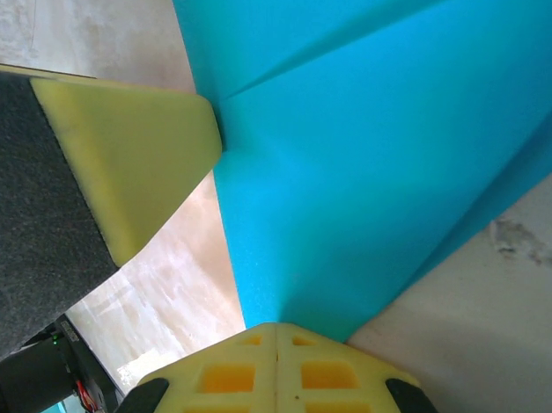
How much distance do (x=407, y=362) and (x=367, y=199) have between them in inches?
1.31

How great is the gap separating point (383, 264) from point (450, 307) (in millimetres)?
13

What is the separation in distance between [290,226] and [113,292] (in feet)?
0.537

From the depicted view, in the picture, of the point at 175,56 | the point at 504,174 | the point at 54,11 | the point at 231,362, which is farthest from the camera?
the point at 54,11

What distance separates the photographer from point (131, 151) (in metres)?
0.062

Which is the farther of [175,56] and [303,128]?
[175,56]

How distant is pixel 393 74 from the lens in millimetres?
55

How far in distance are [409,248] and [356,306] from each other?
1.9cm

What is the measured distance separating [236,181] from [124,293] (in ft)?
0.431

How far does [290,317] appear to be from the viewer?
0.292ft

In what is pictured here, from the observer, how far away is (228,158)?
0.297ft

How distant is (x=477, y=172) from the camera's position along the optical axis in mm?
50

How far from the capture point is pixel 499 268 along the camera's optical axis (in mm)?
51

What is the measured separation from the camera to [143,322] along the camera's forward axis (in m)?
0.176

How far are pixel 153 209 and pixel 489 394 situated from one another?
6.8 centimetres

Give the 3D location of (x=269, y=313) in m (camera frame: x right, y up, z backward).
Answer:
(-0.002, -0.029, -0.095)

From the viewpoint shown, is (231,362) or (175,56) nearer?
(231,362)

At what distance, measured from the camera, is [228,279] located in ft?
0.351

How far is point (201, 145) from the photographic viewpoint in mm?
80

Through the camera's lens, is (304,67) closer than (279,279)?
Yes

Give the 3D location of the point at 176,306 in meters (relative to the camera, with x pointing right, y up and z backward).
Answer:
(-0.040, -0.041, -0.140)

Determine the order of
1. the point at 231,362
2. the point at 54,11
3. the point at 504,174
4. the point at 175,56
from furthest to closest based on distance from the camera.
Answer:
1. the point at 54,11
2. the point at 175,56
3. the point at 231,362
4. the point at 504,174

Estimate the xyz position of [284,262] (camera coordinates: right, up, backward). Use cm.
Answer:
(0.2, -1.4, -8.5)
